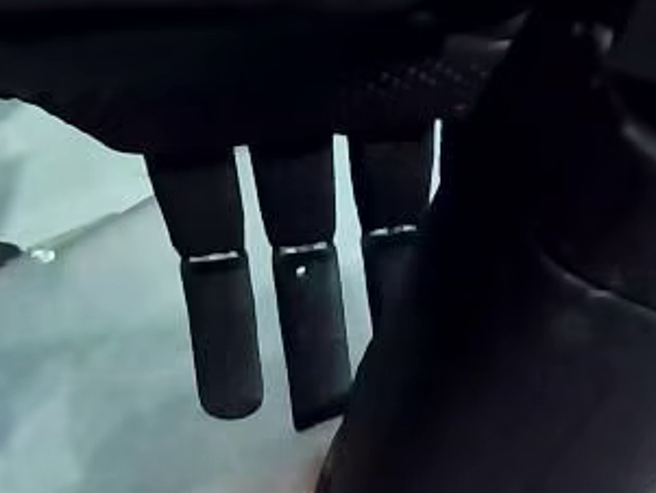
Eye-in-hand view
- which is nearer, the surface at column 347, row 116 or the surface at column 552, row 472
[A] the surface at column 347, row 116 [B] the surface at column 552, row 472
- [B] the surface at column 552, row 472
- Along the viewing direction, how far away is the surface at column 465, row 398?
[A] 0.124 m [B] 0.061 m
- [B] 0.061 m
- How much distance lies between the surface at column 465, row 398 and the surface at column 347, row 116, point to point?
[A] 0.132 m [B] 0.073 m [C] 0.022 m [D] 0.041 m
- [D] 0.041 m
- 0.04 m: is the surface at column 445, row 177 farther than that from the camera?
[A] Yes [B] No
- [A] Yes
